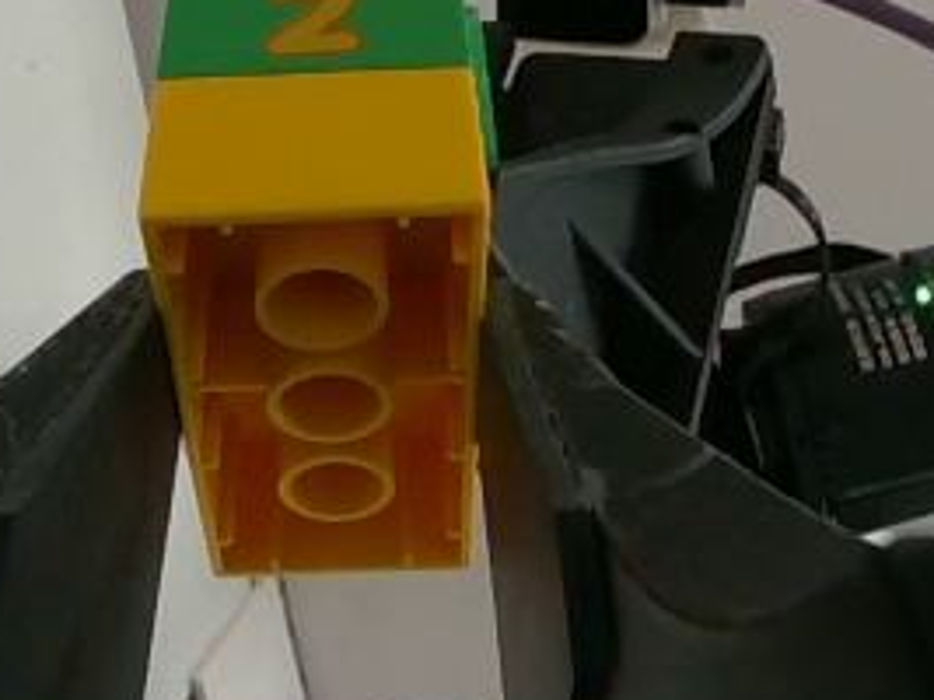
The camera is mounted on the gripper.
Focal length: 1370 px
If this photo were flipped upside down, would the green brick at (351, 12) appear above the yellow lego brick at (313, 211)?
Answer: no
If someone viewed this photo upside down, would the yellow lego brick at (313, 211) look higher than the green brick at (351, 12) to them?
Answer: yes
